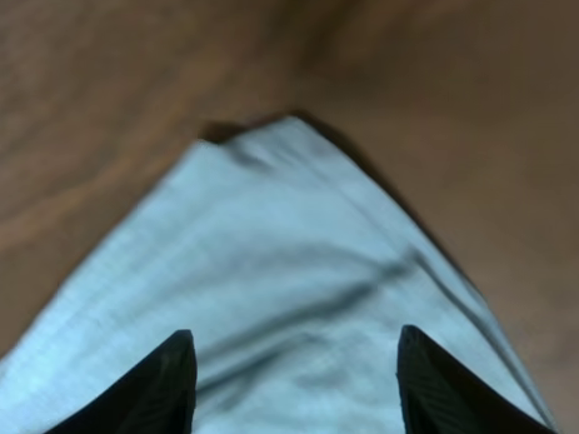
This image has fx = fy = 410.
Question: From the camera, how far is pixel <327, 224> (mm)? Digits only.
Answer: 202

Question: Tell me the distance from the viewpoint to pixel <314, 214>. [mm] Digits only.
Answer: 202

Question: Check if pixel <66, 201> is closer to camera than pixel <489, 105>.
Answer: No

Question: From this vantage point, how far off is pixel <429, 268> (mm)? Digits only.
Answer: 199

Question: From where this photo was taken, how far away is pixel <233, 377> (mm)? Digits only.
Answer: 222

